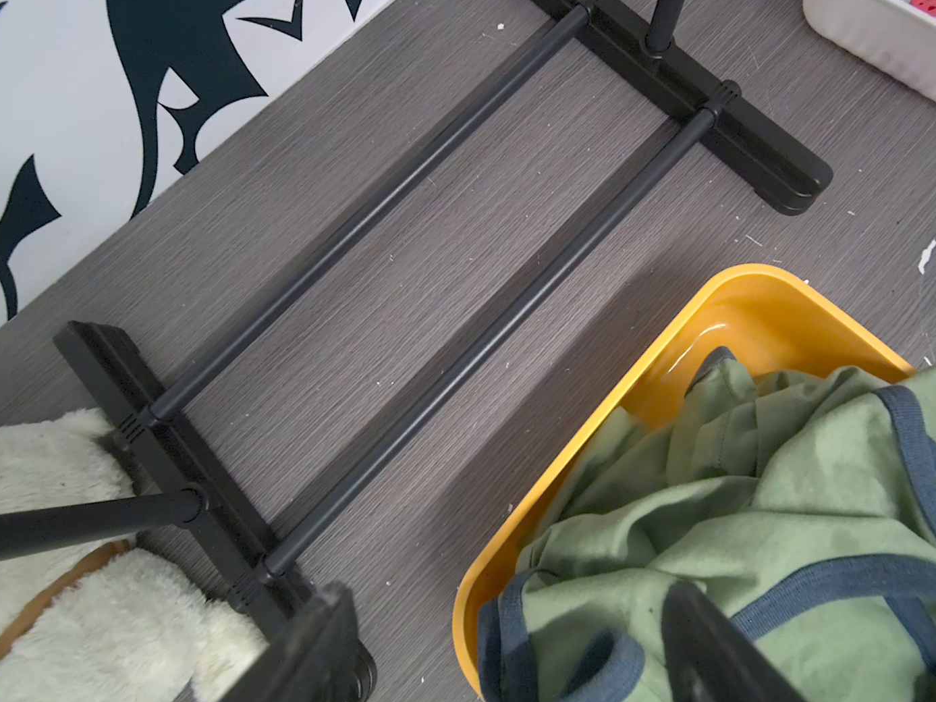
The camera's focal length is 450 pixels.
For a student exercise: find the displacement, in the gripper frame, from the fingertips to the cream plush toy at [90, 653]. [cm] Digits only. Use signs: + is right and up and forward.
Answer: [-26.5, -20.5, 11.7]
